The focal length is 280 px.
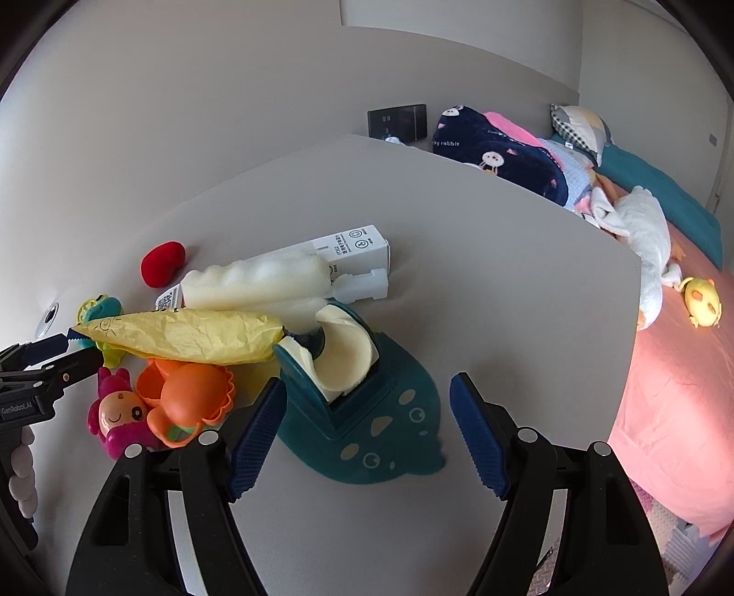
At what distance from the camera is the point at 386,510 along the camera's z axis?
0.099 metres

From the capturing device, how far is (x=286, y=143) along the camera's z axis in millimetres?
378

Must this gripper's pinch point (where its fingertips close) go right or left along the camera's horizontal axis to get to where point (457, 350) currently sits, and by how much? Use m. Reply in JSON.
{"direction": "right", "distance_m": 0.049}

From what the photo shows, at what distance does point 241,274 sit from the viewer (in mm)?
127

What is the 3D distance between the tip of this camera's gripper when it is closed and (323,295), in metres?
0.048

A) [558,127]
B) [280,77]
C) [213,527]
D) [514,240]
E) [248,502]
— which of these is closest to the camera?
[213,527]

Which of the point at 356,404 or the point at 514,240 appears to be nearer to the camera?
the point at 356,404

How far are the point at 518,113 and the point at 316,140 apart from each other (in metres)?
0.942

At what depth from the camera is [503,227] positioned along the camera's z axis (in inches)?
8.86

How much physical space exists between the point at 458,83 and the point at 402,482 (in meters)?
0.807

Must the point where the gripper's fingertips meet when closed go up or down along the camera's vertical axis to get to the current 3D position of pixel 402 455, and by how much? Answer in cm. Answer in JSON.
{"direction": "down", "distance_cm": 3.0}

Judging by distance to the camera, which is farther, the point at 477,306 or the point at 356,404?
the point at 477,306

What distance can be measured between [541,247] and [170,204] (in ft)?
1.463

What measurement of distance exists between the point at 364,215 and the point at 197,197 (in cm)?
25.7

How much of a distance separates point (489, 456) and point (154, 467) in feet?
0.341

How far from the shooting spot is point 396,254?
20.4 cm

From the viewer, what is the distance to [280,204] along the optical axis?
271mm

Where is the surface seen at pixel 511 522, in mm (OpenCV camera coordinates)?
(31, 46, 41)

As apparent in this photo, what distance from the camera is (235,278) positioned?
125mm

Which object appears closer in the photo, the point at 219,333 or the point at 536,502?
the point at 536,502

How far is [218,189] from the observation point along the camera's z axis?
32.5 cm

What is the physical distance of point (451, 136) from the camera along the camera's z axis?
478 millimetres

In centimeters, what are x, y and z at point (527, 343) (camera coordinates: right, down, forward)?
(9.6, 2.1, 14.9)

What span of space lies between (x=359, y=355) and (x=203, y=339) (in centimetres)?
6.8

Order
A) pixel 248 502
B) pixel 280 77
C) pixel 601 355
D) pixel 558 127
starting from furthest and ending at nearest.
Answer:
pixel 558 127 > pixel 280 77 > pixel 601 355 > pixel 248 502

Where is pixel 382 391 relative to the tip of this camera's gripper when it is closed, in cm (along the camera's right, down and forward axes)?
(0.6, 0.4, 0.6)

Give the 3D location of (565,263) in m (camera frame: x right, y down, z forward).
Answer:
(0.166, -0.037, 0.192)
